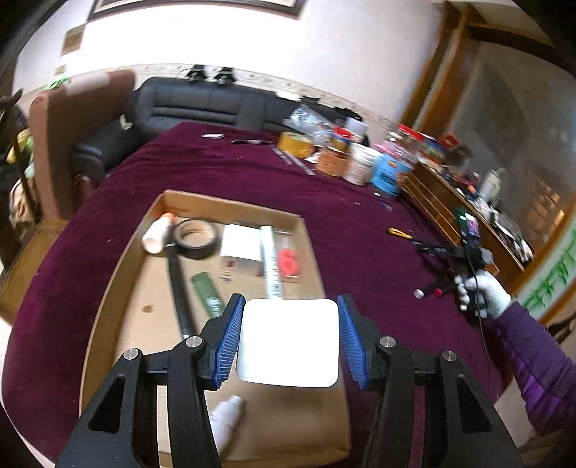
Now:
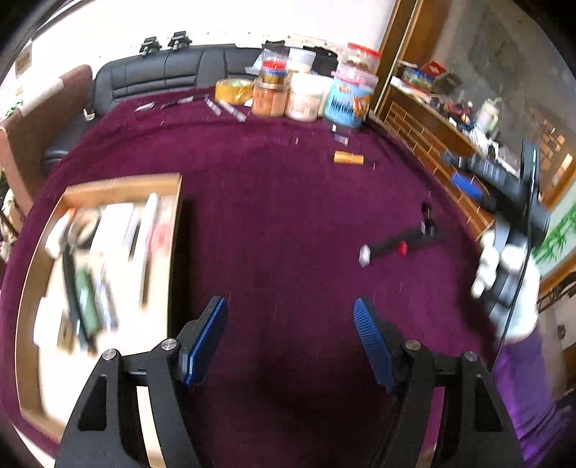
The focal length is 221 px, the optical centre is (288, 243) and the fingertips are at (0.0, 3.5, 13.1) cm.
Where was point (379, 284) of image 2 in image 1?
[428, 317]
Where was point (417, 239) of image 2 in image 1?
[449, 286]
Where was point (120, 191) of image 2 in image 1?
[235, 210]
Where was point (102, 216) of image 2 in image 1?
[224, 228]
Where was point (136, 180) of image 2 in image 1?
[249, 205]
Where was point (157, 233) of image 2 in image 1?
[282, 258]
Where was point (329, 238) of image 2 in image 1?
[391, 281]
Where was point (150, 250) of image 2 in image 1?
[279, 271]
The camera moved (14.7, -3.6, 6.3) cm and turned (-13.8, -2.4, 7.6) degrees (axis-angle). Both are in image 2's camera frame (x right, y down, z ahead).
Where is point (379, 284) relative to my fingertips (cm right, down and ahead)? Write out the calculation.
Match in image 1: (428, 317)
Lens distortion: too large to triangulate
Depth by eye ≈ 24.9 cm
Right of the camera ≈ 11.0 cm
Down from the camera ≈ 5.0 cm
From the fingertips = (right, down, depth) - fingertips = (11.0, 5.0, 24.9) - (0.0, 3.5, 13.1) = (11.0, 1.5, 11.8) cm
Between the fingers? no
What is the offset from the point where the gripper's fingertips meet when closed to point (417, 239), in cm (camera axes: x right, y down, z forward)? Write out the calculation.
Match in image 1: (449, 286)
Lens distortion: too large to triangulate
Depth by eye ≈ 29.1 cm
Right of the camera ≈ 19.3 cm
Down from the camera ≈ -0.6 cm
From the fingertips = (right, down, depth) - fingertips = (19.3, -0.6, 29.1) - (0.0, 3.5, 13.1) = (19.3, -4.1, 16.0) cm
Between the fingers? no
